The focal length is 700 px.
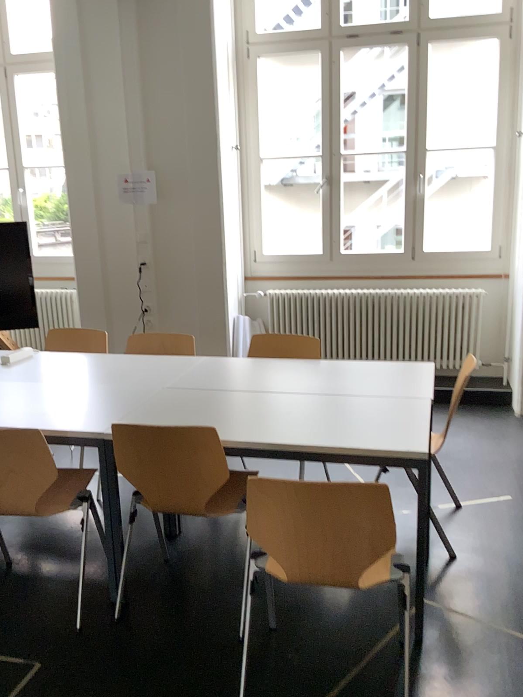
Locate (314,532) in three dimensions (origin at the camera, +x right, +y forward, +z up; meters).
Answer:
(0.15, 2.02, -0.53)

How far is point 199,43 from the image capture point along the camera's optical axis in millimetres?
4784

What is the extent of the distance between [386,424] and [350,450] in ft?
1.01

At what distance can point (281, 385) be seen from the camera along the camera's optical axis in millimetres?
3113

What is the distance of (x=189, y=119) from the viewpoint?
193 inches

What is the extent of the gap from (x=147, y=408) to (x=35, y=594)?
2.88 feet

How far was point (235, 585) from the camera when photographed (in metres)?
2.86

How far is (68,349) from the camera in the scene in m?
4.10

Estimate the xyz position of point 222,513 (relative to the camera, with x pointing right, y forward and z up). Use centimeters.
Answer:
(-15, 266, -63)

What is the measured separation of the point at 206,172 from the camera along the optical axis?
494cm

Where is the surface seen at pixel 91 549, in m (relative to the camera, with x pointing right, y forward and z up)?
(-0.76, 3.12, -0.90)

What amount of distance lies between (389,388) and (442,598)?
87 centimetres

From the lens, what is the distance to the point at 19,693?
228 centimetres

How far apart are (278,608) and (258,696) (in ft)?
1.42

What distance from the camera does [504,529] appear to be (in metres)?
3.26

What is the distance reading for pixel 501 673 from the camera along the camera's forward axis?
2312mm

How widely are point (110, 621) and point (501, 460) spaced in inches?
97.3

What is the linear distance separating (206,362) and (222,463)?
107 centimetres
